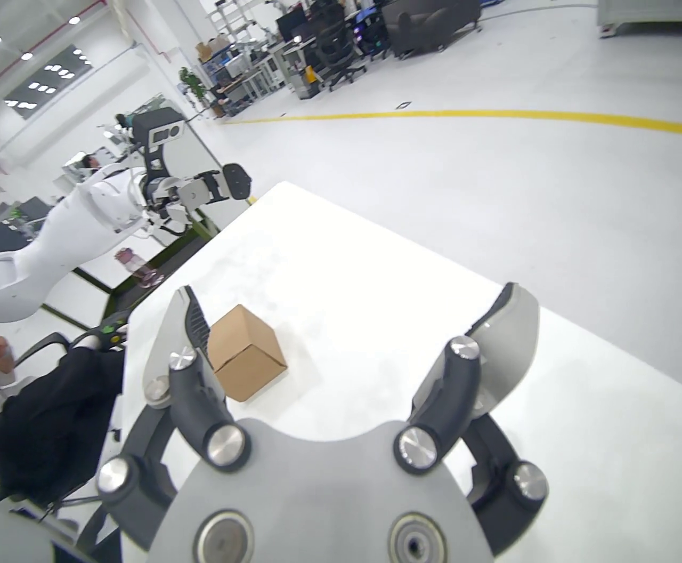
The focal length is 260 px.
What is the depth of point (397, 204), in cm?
144.3
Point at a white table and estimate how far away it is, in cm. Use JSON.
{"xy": [585, 401], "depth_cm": 19.7}
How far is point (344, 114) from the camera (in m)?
2.601
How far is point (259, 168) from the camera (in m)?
2.716
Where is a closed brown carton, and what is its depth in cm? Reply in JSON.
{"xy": [245, 348], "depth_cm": 31.0}
